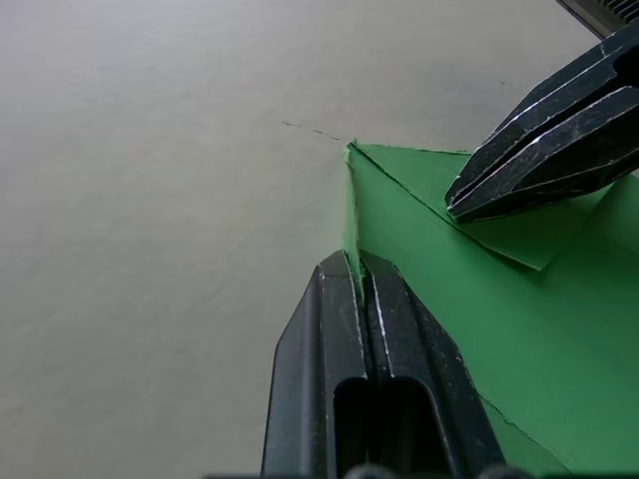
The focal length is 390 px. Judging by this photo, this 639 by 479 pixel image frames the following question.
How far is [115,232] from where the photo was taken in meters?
0.106

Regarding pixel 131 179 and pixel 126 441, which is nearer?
pixel 126 441

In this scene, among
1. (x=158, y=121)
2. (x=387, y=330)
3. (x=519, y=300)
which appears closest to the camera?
(x=387, y=330)

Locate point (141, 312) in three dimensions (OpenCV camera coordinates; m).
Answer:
(-0.044, 0.018, 0.095)

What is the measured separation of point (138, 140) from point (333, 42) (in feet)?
0.296

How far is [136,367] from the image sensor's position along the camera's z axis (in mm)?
89

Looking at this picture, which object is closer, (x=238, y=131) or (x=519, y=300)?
(x=519, y=300)

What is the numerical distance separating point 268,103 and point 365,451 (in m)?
0.114

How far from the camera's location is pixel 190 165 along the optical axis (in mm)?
120

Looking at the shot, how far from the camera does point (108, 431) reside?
0.270ft

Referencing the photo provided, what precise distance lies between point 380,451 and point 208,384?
0.142 ft

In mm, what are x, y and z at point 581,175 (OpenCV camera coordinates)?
(68, -17, 102)

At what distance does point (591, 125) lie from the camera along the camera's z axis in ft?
0.322

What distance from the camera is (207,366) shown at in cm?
9.0

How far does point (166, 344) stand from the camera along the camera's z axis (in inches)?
3.62

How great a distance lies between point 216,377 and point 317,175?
2.58 inches

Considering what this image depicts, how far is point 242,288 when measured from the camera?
0.330ft

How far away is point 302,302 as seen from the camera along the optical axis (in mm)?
73

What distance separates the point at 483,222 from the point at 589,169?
30 mm

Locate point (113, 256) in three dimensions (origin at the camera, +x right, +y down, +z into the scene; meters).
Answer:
(-0.054, 0.005, 0.102)

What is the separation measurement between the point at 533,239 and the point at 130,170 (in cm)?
12.3

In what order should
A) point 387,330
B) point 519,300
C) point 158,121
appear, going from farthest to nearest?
point 158,121, point 519,300, point 387,330

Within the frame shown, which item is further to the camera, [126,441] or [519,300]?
[519,300]
